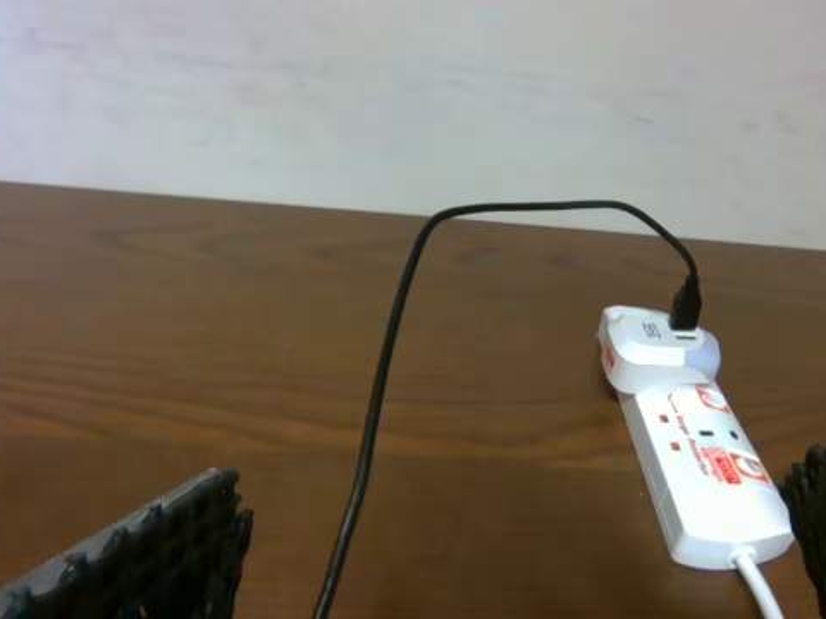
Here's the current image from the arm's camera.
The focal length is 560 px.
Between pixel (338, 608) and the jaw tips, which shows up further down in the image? Pixel (338, 608).
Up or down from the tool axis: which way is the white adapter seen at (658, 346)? Down.
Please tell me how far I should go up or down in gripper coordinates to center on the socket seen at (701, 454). 0.130 m down.
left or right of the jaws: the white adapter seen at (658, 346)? Right.
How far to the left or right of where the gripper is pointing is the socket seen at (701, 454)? 0.111 m right.
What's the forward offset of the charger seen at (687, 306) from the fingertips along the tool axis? 0.243 m.
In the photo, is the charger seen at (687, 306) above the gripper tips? Yes.
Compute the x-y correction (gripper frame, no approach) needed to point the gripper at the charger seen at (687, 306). 0.116 m right; 0.072 m down.
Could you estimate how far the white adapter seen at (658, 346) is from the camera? 0.335 m.
